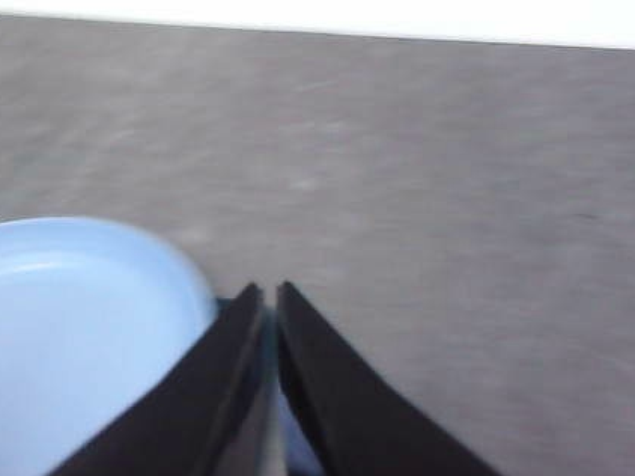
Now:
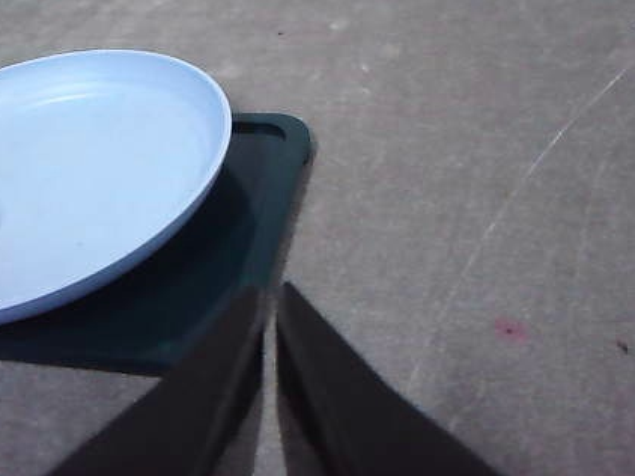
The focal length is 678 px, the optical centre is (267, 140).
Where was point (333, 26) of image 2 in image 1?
[298, 185]
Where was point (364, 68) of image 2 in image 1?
[329, 242]
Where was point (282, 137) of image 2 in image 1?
hidden
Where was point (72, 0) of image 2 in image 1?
[27, 123]
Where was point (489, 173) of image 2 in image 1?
[457, 391]
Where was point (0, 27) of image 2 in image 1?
out of view
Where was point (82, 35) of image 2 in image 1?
[38, 170]
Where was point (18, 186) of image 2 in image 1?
out of view
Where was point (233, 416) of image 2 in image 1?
on the gripper
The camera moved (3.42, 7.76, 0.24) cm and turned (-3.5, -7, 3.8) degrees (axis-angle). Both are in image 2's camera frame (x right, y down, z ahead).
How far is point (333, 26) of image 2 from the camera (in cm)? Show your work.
Match in image 1: (298, 185)
Lens distortion: small
Corrected for the turn = (298, 185) rotated by (3.5, 7, -3.8) degrees = (383, 139)
Shift in y = 139 − 26 = 113 px
Pixels from centre = 139 − 140 = -1 px
Depth = (focal length × move down − pixels from centre × move ahead) ÷ shift = (678 × 7.76 − (-1) × 0.24) ÷ 113 = (5261.28 − (-0.24)) ÷ 113 = 5261.52 ÷ 113 = 46.6 cm
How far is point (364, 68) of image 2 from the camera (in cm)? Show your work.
Match in image 1: (329, 242)
Lens distortion: small
Corrected for the turn = (329, 242) rotated by (3.5, 7, -3.8) degrees = (418, 194)
Shift in y = 194 − 68 = 126 px
Pixels from centre = 194 − 140 = 54 px
Depth = (focal length × move down − pixels from centre × move ahead) ÷ shift = (678 × 7.76 − 54 × 0.24) ÷ 126 = (5261.28 − 12.96) ÷ 126 = 5248.32 ÷ 126 = 41.7 cm
